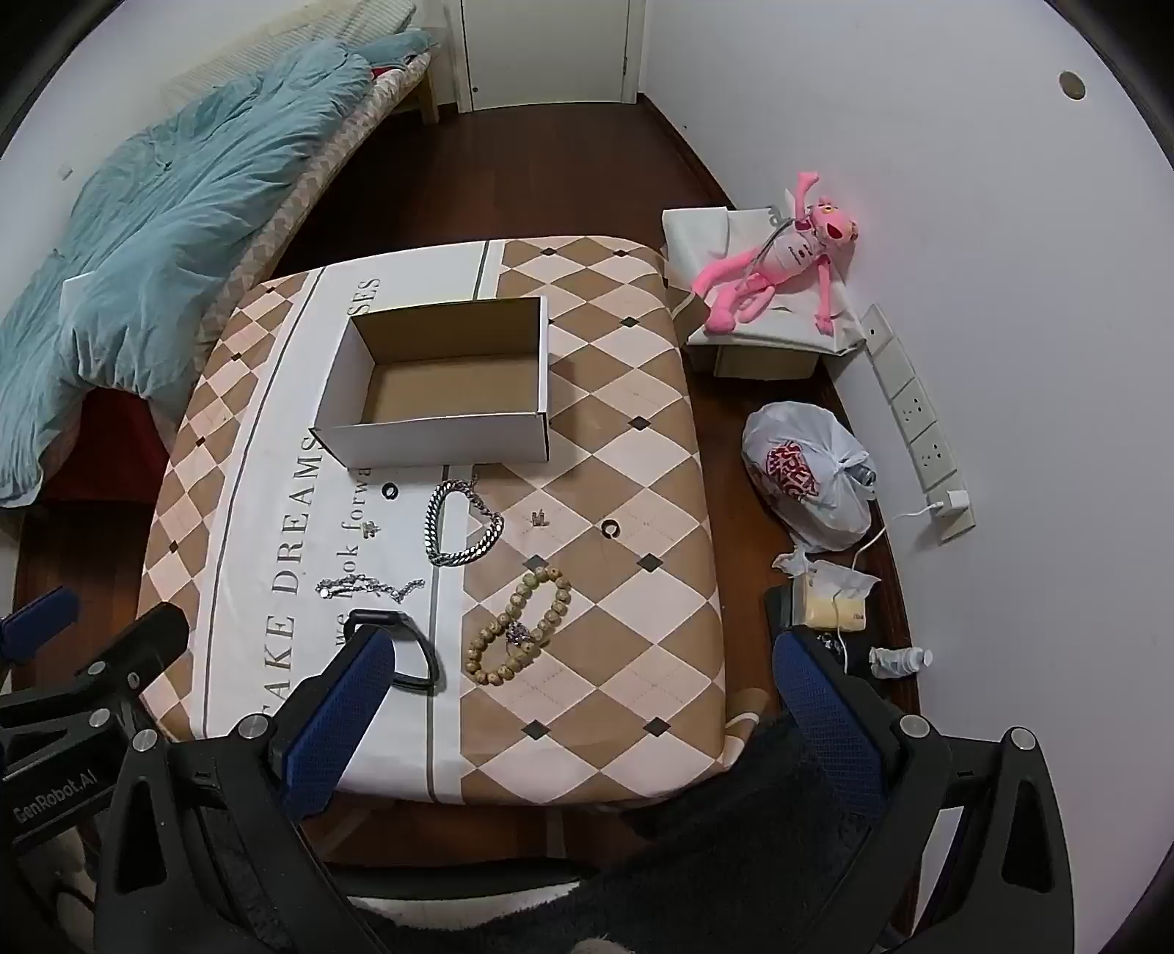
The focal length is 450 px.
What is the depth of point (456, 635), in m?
0.305
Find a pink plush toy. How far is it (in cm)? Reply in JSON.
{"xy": [821, 227], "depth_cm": 63.7}
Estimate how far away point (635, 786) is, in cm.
26.5
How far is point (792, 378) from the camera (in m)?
0.851
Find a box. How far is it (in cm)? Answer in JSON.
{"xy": [446, 382], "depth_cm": 38.8}
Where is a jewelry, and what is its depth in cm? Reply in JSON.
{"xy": [523, 641], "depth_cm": 30.3}
